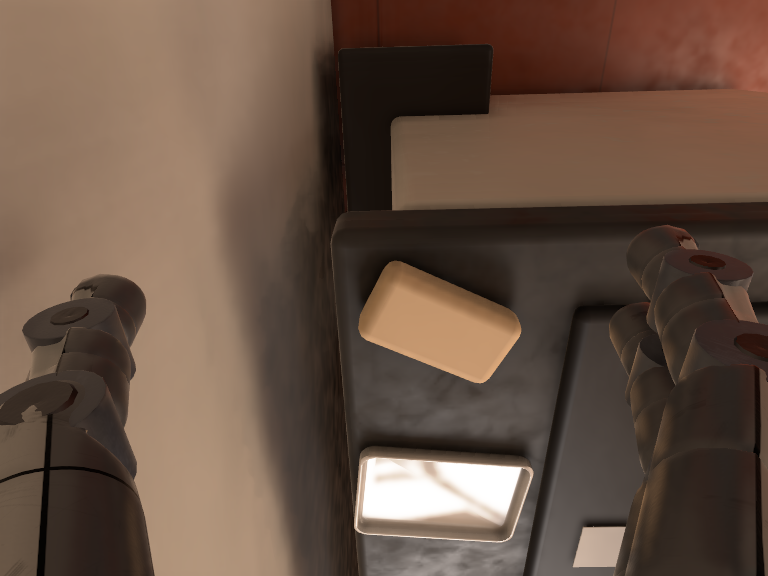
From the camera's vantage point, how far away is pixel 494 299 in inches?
11.17

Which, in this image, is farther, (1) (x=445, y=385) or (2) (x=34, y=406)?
(1) (x=445, y=385)

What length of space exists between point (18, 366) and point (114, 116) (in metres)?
0.111

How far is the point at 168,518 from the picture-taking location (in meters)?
0.234

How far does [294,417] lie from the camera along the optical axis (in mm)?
532

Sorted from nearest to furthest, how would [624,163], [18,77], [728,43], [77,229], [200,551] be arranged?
[18,77], [77,229], [200,551], [624,163], [728,43]

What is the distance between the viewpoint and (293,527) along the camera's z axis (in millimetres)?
516

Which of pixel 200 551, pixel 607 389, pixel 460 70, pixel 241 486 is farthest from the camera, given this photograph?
pixel 460 70

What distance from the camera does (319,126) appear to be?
76.9cm

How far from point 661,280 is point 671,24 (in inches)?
46.41

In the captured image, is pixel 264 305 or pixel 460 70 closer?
pixel 264 305

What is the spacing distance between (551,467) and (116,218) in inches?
12.69

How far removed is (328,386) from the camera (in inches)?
32.03

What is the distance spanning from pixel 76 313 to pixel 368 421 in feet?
0.823

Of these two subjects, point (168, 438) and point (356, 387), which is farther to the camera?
point (356, 387)

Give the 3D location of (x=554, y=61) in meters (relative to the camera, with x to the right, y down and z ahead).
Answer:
(0.378, -0.502, 1.009)

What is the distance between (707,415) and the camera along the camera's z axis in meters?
0.058

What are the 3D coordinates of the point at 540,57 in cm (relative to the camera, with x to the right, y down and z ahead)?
(34.5, -50.9, 100.6)

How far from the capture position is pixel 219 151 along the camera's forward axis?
0.314m

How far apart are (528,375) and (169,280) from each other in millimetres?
232

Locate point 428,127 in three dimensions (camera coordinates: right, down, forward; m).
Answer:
(0.061, -0.219, 0.621)

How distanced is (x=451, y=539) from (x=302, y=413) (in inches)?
10.40

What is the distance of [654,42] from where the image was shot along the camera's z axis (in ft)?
3.250
